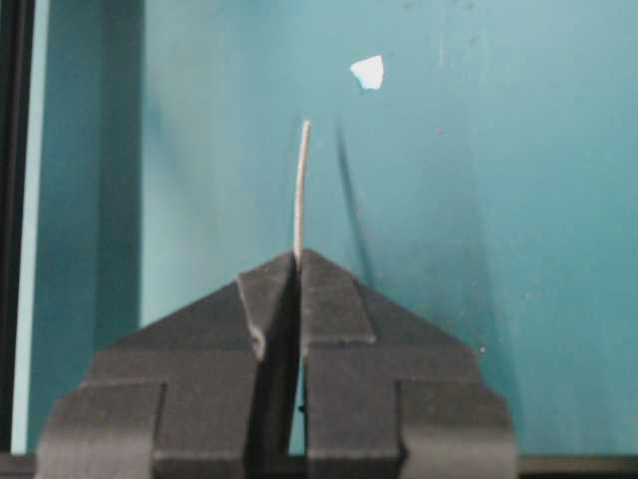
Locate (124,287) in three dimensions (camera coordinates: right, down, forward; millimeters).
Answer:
(-58, 12, 196)

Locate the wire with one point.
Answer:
(300, 189)

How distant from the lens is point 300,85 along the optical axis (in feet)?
0.67

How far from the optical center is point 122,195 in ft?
0.67

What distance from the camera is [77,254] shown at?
0.655 feet

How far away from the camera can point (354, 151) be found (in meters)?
0.20

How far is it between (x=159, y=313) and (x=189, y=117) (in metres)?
0.06

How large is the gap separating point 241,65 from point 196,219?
5.2cm

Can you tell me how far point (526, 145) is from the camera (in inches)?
7.63

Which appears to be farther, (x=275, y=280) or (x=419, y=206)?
(x=419, y=206)

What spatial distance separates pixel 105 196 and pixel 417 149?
9.8 centimetres

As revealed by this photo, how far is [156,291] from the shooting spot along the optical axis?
195 mm

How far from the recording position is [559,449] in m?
0.17

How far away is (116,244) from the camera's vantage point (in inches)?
7.84

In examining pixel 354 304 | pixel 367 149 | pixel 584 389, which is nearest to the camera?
pixel 354 304

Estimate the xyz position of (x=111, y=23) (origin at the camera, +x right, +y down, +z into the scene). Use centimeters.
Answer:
(-6.8, -7.5, 21.6)

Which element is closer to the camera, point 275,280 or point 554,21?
point 275,280

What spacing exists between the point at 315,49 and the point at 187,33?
43mm
